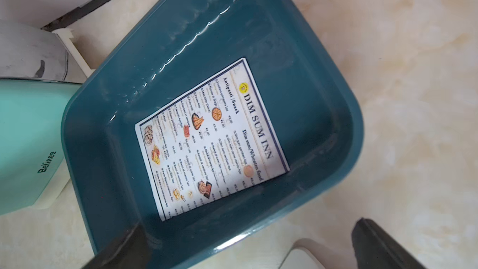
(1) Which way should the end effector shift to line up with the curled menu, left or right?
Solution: left
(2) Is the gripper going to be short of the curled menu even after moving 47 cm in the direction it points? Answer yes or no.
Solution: no
